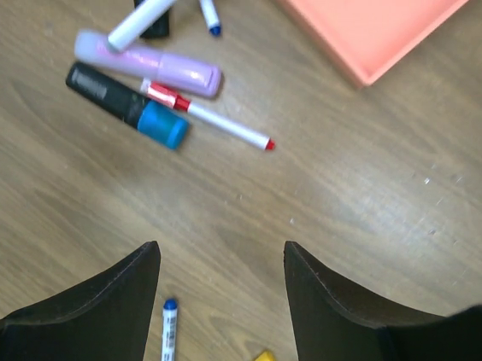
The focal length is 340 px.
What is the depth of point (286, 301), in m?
0.271
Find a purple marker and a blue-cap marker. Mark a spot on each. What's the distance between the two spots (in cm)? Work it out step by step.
Purple marker: at (179, 72), depth: about 24.9 cm
Blue-cap marker: at (138, 110), depth: about 25.6 cm
Difference across the image: about 4.2 cm
Depth difference = 25.6 - 24.9 = 0.7 cm
Total distance = sqrt(difference across the image^2 + depth difference^2) = sqrt(4.2^2 + 0.7^2) = 4.3 cm
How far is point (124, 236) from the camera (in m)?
0.287
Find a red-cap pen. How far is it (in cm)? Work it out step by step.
Position in the image: (172, 99)
Edge pixels: (142, 84), (274, 148)
Size in the image = sqrt((274 - 142)^2 + (148 - 84)^2) = 147 px
Actual size: about 11.3 cm
Depth = focal length * actual size / size in the image = 340 * 11.3 / 147 = 26.1 cm
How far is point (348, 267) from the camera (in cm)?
26.1
